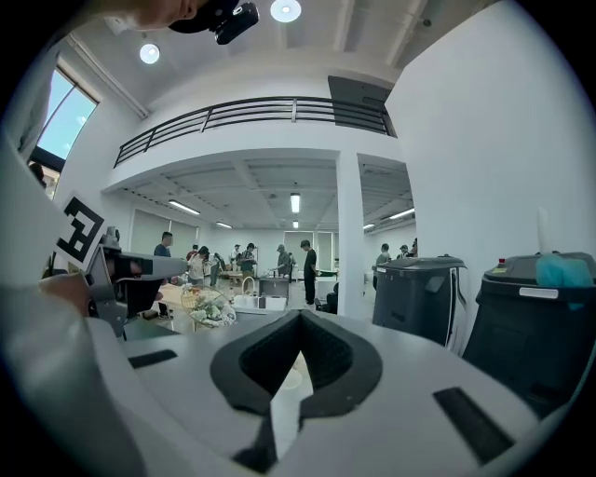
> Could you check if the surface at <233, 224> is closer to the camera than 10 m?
Yes.
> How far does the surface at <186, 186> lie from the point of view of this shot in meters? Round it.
About 2.7 m from the camera.
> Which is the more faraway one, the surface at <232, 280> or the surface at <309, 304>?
The surface at <232, 280>, by depth.
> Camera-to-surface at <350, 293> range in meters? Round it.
Around 1.4 m.
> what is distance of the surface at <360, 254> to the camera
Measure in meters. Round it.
1.4 m or so.
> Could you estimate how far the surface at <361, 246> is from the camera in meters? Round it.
Roughly 1.4 m.
